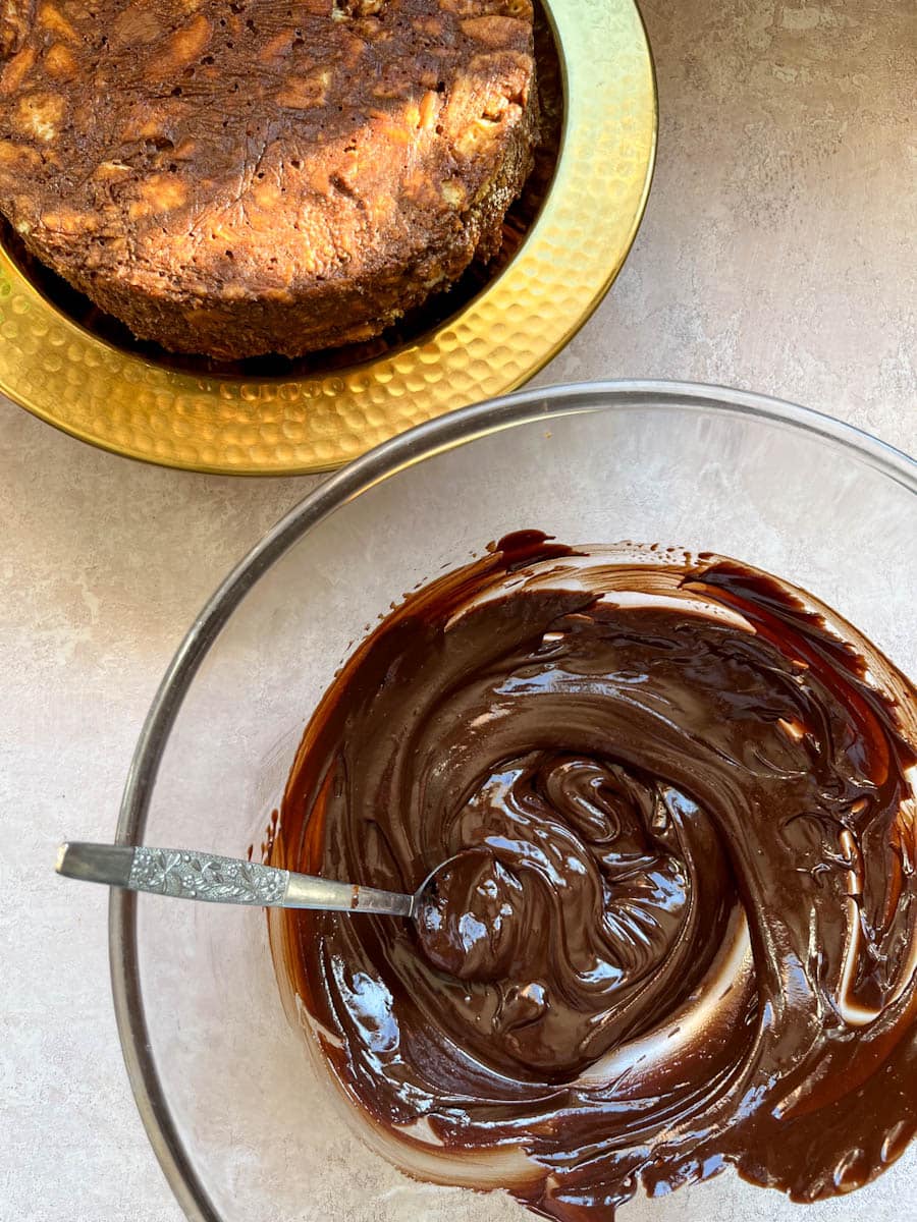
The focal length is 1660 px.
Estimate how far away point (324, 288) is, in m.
0.648
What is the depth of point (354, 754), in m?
0.673
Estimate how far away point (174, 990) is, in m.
0.608
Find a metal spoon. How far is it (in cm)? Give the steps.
Position in the image: (227, 881)
Edges: (59, 859), (418, 903)
Span in pixels = √((418 − 59)² + (903 − 859)²) = 362 px
Real span ≈ 12.5 cm
Depth = focal length × real span / span in pixels = 1660 × 12.5 / 362 = 57.3 cm
